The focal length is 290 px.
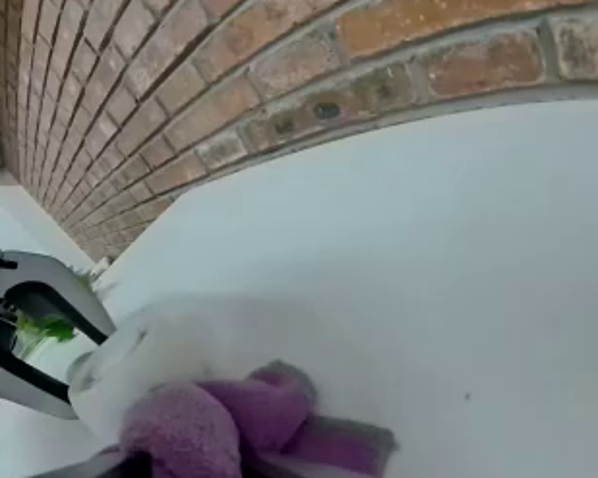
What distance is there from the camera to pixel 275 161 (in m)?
0.423

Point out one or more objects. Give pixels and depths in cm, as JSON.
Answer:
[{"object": "fan", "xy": [142, 351], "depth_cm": 10.9}]

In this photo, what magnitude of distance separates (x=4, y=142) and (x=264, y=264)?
1.661 m

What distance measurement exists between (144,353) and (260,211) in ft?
0.714

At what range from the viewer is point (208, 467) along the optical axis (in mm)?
68

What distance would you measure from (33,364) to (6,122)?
1181mm

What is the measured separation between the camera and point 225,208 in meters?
0.375

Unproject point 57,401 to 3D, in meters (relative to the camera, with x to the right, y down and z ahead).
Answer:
(-0.145, 0.098, 0.119)

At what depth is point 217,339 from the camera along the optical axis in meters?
0.171

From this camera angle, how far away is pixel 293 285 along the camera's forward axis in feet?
0.609

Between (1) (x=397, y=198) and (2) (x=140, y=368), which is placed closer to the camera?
(2) (x=140, y=368)

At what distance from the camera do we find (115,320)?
263mm

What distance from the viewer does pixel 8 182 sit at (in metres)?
1.374

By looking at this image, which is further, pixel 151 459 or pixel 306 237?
pixel 306 237

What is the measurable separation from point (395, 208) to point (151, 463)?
0.200m

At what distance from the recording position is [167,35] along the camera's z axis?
35.3 centimetres

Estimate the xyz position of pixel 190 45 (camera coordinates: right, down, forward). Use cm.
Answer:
(-12.3, -26.5, 35.4)
